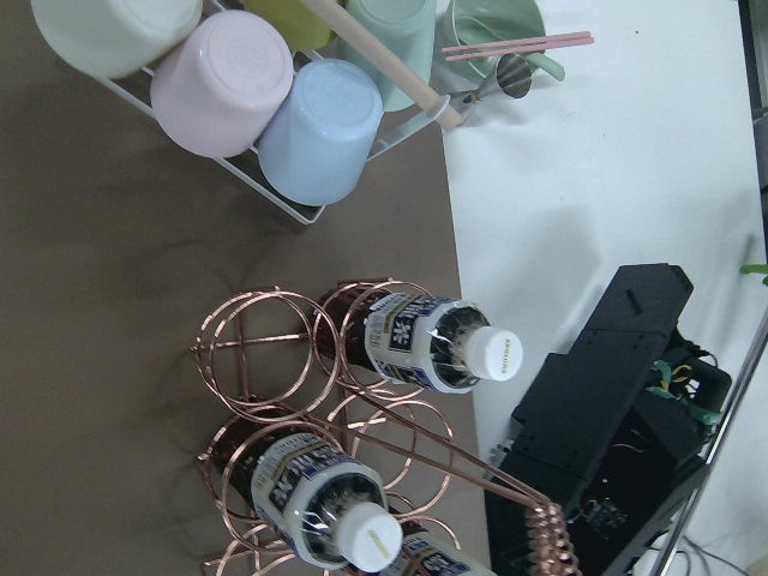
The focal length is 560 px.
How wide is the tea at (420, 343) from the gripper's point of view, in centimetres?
5.7 centimetres
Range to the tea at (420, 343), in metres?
0.335 metres
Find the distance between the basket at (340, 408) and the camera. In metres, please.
0.480 metres
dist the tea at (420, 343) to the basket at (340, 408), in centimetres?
17.1 centimetres
